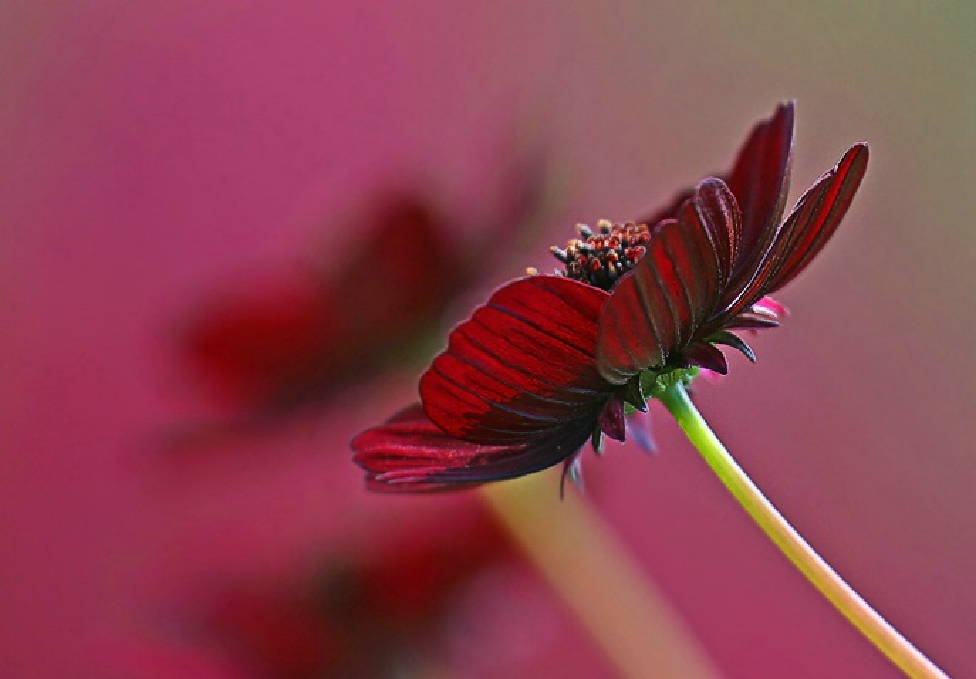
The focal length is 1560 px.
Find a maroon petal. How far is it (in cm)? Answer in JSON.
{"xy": [451, 456], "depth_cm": 11.5}
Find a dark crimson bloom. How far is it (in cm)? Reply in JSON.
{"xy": [613, 326], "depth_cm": 9.9}
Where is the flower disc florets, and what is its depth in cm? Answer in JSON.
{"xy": [604, 252], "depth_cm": 13.3}
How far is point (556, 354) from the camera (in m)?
0.105
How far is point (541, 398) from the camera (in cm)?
10.7
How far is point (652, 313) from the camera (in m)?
0.101
